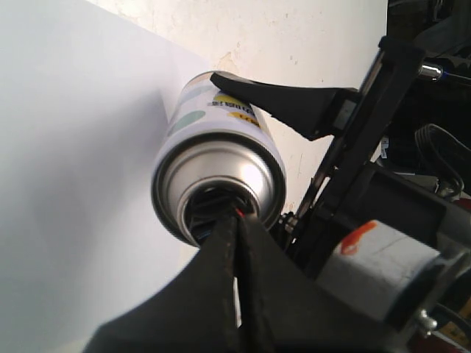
Question: How far does the nozzle seen at <215, 202> sit to either side of the jaws? [centimetres]
Answer: Left: 0.9 centimeters

Question: What's the distance from my viewpoint to the nozzle seen at <215, 202>? [centimetres]
Answer: 13.6 centimeters

